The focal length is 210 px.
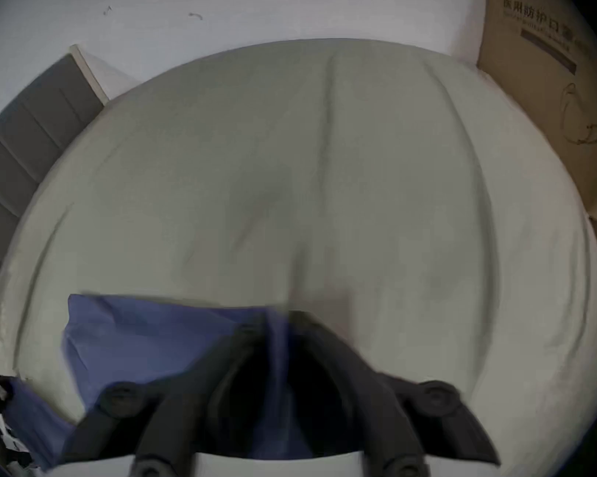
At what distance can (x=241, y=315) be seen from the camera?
0.345 feet

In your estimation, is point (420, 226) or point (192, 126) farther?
point (192, 126)

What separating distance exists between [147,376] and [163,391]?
0.070 metres

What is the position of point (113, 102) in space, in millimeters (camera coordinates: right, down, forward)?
(-581, -436, 384)

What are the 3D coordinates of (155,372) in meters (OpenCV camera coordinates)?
(-0.081, 0.081, 0.087)

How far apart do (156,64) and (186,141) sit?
2.392 feet

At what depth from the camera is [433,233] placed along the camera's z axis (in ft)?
0.385

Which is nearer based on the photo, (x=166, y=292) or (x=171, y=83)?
(x=166, y=292)

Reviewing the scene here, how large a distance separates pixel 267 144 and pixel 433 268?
0.506 ft

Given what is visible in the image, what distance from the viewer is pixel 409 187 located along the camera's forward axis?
13.4 cm

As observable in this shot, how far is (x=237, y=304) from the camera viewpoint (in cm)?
10.7

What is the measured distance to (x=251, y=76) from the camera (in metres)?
0.249

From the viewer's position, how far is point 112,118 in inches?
11.26

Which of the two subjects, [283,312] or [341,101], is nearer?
[283,312]

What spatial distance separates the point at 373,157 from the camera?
0.148 metres

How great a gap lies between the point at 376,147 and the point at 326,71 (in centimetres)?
18.7

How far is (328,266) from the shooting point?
11.4 centimetres

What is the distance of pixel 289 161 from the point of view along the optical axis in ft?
0.497

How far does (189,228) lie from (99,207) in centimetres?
13.8

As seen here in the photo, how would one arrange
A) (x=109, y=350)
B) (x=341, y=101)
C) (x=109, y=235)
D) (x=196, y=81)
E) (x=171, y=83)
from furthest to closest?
(x=171, y=83) > (x=196, y=81) > (x=341, y=101) > (x=109, y=235) > (x=109, y=350)

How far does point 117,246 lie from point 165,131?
159mm

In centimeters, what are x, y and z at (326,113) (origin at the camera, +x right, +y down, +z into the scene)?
(3.0, -12.1, 17.9)

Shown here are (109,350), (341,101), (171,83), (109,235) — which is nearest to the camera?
(109,350)
